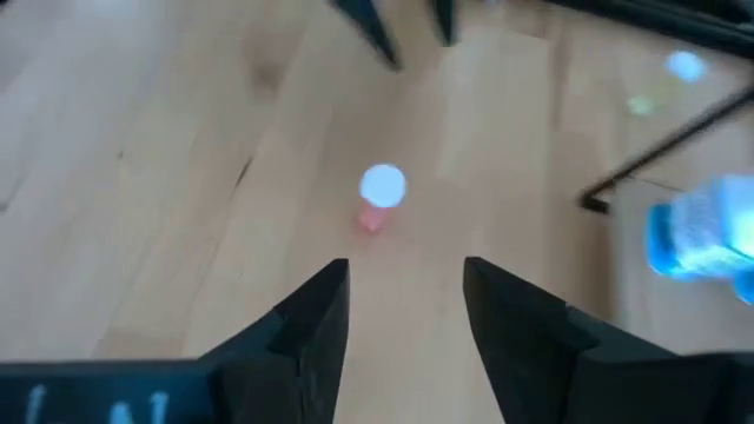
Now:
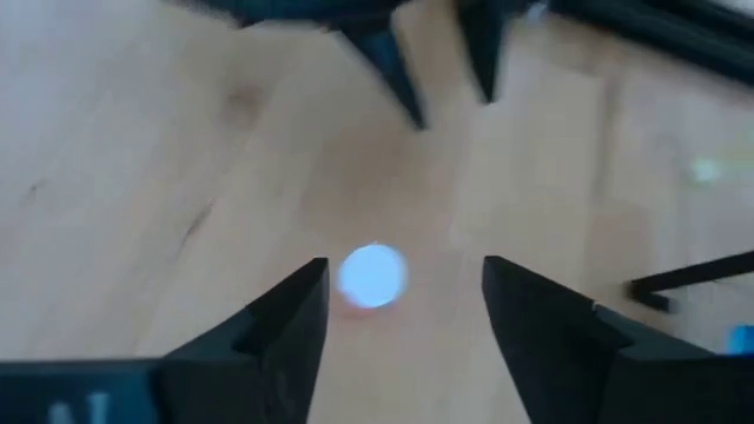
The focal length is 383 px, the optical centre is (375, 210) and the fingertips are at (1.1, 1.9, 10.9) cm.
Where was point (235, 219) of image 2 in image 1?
[274, 163]
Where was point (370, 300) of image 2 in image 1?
[382, 202]
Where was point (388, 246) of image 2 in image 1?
[392, 164]
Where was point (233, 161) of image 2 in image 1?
[266, 119]
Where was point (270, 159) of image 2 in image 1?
[294, 114]
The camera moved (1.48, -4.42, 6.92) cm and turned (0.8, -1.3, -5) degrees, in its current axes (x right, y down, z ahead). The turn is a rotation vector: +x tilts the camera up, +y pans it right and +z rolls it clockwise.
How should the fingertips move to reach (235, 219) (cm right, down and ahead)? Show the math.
In image 1: (274, 163)
Lens distortion: small
Corrected for the turn = (274, 163) rotated by (-0.8, 1.3, 5) degrees = (288, 160)
Shift in y = 160 - 219 = -59 px
Pixels from centre = 160 - 210 = -50 px
Depth = (focal length * move down - pixels from centre * move ahead) / shift = (383 * (-4.42) - (-50) * 6.92) / (-59) = (-1692.86 - (-346)) / (-59) = -1346.86 / (-59) = 22.8 cm
Right of the camera = (x - centre x) * depth / focal length = (235 - 375) * 22.8 / 383 = -8.3 cm
Down from the camera = (y - centre y) * depth / focal length = (219 - 210) * 22.8 / 383 = 0.5 cm
Offset = (right, down, depth) - fingertips = (-8.3, 0.5, 22.8) - (1.1, 1.9, 10.9) = (-9.4, -1.4, 11.9) cm
Would the fingertips close on that exact spot? no
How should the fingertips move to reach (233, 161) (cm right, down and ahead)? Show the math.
In image 1: (266, 119)
Lens distortion: small
Corrected for the turn = (266, 119) rotated by (-0.8, 1.3, 5) degrees = (284, 116)
Shift in x = 284 - 233 = 51 px
Pixels from centre = 284 - 375 = -91 px
Depth = (focal length * move right - pixels from centre * move ahead) / shift = (383 * 1.48 - (-91) * 6.92) / 51 = (566.84 - (-629.72)) / 51 = 1196.56 / 51 = 23.5 cm
Right of the camera = (x - centre x) * depth / focal length = (233 - 375) * 23.5 / 383 = -8.7 cm
Down from the camera = (y - centre y) * depth / focal length = (161 - 210) * 23.5 / 383 = -3.0 cm
Offset = (right, down, depth) - fingertips = (-8.7, -3.0, 23.5) - (1.1, 1.9, 10.9) = (-9.8, -4.9, 12.6) cm
Would the fingertips close on that exact spot? no
